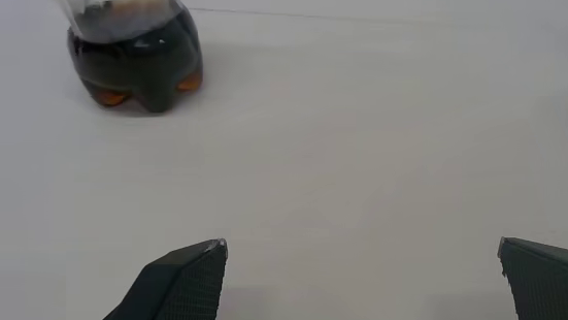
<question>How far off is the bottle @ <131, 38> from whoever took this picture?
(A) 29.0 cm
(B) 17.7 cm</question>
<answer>B</answer>
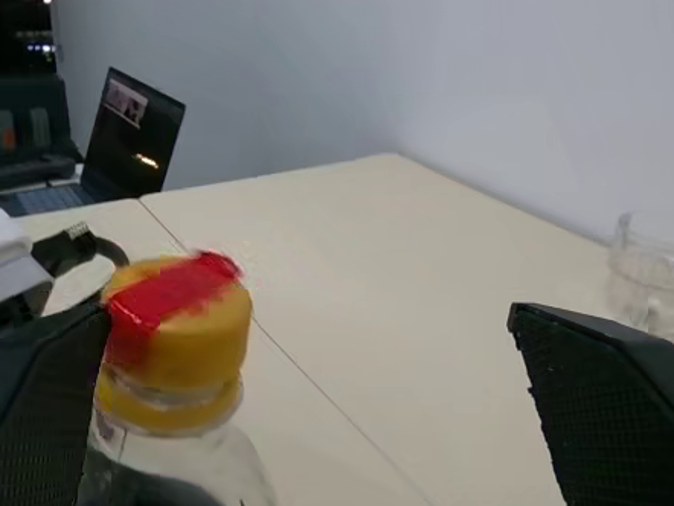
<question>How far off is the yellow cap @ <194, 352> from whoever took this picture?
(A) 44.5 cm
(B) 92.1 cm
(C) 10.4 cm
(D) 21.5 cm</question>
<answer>C</answer>
